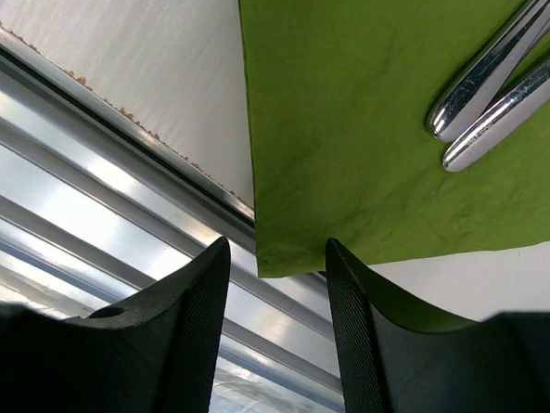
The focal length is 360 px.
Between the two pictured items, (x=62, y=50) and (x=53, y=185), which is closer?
(x=62, y=50)

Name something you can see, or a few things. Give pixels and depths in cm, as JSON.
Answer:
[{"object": "paper napkin", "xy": [355, 121], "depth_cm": 13.6}]

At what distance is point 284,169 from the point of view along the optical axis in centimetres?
14.3

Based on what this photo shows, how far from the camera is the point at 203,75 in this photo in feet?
0.417

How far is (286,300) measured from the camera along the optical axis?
0.592 ft

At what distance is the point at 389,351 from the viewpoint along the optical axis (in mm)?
64

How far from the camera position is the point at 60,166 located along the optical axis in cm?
13.8

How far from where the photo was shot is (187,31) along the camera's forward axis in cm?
12.0

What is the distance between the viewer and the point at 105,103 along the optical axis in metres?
0.129

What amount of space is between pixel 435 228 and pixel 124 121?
13.7cm

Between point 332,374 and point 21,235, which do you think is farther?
point 332,374

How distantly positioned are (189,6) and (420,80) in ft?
0.278

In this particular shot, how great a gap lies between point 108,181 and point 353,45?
0.342 ft

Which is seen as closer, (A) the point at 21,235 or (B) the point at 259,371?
(A) the point at 21,235

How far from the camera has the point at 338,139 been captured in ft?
0.454

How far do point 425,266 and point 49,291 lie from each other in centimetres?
17.7

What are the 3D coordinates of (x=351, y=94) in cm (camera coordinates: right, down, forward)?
(2.8, -4.1, 13.1)

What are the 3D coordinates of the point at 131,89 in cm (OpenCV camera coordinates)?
(-5.0, -4.1, 12.7)
